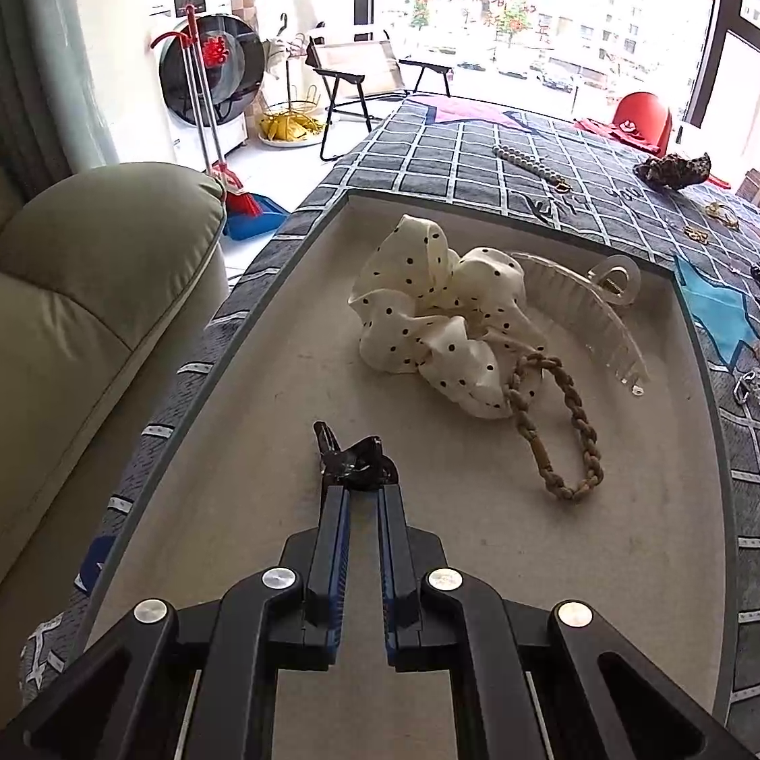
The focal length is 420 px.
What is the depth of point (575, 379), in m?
0.187
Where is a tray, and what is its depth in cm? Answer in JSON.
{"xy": [692, 362], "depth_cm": 16.5}
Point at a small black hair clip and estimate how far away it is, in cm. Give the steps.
Position in the image: (355, 460)
Endpoints: (321, 462), (385, 455)
Size in pixels = √((385 − 321)² + (462 − 455)²) = 64 px
Real size ≈ 2.3 cm
Depth = focal length × real size ÷ size in pixels = 420 × 2.3 ÷ 64 = 15.1 cm
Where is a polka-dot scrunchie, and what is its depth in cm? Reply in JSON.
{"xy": [429, 315], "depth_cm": 17.7}
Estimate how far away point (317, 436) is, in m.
0.160
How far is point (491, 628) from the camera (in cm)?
6.5
